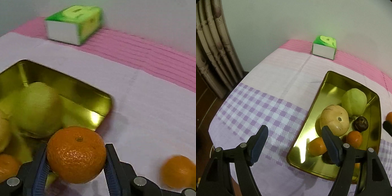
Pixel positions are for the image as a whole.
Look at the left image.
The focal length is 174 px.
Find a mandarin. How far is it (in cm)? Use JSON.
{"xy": [76, 154], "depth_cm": 9.4}
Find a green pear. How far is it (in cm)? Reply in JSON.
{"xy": [38, 109], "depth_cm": 19.1}
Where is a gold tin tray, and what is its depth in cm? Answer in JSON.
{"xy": [65, 79], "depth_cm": 24.2}
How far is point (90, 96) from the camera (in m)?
0.233
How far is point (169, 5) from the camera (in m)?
0.312
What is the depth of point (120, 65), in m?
0.332
